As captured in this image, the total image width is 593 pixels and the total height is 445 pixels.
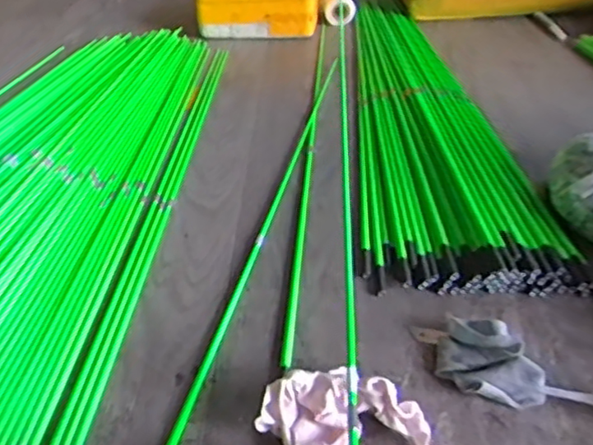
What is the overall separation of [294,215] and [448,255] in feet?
0.56

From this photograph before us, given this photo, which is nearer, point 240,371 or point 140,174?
point 240,371

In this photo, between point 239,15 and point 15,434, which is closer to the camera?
point 15,434

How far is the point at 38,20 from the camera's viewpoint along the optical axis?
122.0 cm

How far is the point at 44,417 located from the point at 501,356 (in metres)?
0.39

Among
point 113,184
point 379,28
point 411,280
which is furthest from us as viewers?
point 379,28

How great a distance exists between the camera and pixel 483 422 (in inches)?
20.29

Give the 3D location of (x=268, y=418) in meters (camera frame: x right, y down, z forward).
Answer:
(-0.024, 0.153, 0.494)

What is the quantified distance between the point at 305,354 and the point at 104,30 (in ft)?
3.11

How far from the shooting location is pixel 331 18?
3.705 feet

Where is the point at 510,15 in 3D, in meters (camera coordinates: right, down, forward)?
(0.361, -0.357, 1.106)

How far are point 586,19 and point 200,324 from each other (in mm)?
791

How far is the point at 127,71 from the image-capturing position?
980 mm

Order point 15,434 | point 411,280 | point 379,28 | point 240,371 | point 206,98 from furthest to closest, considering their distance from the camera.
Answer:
point 379,28, point 206,98, point 411,280, point 240,371, point 15,434

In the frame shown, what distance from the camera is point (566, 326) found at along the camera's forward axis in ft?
1.93

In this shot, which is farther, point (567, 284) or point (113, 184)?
point (113, 184)

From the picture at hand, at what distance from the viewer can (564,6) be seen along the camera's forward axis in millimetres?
1093

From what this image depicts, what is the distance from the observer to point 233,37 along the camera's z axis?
1.12 m

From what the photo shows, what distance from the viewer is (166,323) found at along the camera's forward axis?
23.92 inches

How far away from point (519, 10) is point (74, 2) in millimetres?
853

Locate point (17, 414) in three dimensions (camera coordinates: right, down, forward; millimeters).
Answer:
(-243, 167, 517)

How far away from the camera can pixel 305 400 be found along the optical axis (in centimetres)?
50.1

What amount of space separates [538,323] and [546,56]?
551mm
